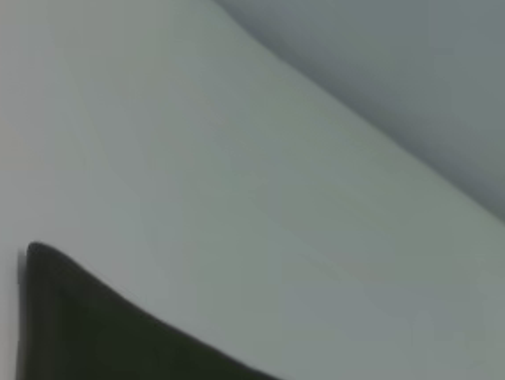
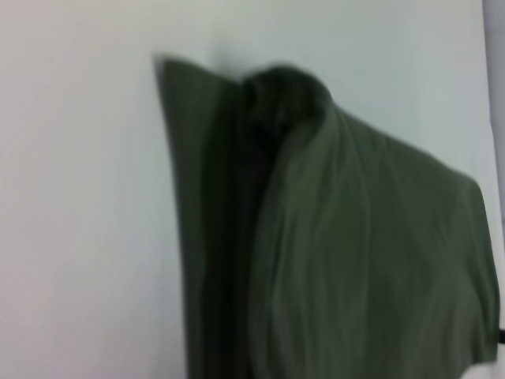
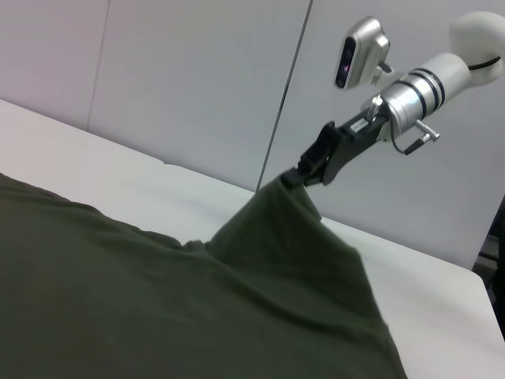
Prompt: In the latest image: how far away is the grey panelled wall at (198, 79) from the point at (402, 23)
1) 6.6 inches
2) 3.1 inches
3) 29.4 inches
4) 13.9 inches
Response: 4)

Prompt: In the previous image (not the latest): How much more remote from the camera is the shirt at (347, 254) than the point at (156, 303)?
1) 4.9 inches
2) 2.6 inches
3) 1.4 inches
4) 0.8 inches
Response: 1)

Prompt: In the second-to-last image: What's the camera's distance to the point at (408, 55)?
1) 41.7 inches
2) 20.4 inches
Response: 2)

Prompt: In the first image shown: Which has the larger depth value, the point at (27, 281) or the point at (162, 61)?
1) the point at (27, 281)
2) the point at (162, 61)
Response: 2)

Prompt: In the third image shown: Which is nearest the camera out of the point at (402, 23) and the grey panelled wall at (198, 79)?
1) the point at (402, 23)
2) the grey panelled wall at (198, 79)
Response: 1)

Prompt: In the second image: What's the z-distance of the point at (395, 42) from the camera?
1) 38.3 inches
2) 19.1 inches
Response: 2)

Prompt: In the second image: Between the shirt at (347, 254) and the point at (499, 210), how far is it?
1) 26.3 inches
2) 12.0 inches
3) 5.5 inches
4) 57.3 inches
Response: 1)

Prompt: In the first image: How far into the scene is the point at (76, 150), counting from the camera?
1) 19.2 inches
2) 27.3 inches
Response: 1)

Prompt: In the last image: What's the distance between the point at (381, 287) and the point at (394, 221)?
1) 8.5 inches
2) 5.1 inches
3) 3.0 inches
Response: 1)

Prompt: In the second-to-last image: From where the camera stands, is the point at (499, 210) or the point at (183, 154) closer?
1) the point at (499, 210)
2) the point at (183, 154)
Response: 2)

